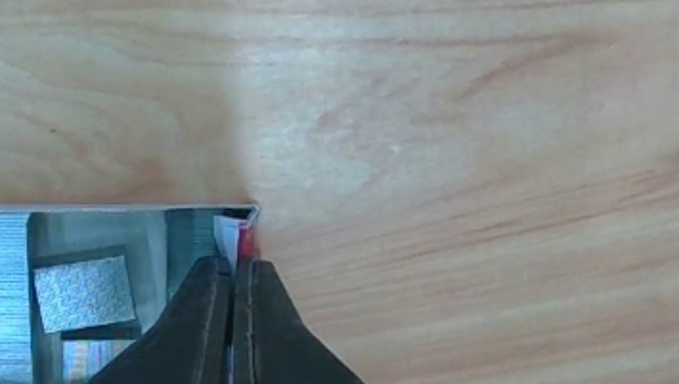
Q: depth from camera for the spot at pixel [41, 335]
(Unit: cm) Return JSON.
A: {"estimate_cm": 14.0}
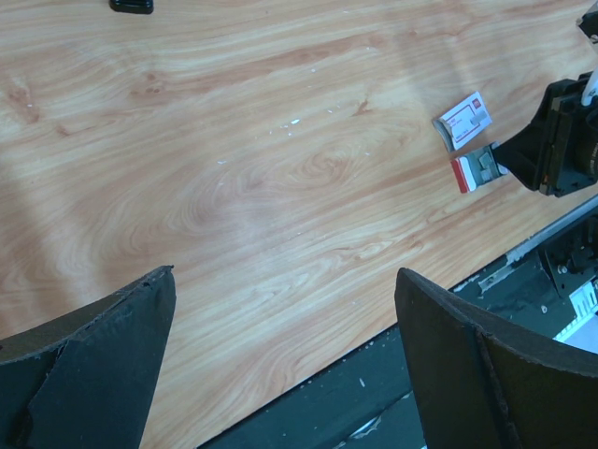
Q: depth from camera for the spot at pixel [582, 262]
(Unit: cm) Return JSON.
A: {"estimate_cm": 49.3}
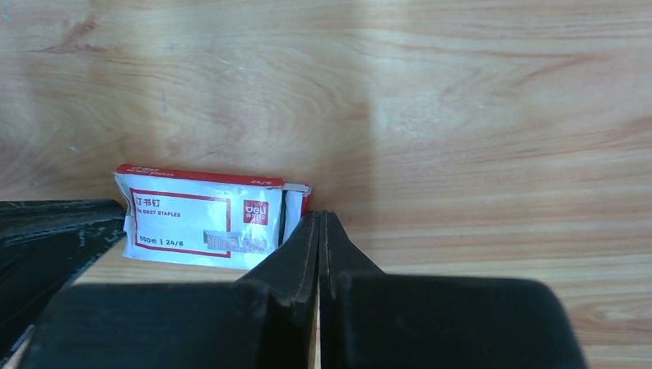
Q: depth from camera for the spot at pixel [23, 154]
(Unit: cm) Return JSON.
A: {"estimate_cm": 14.7}
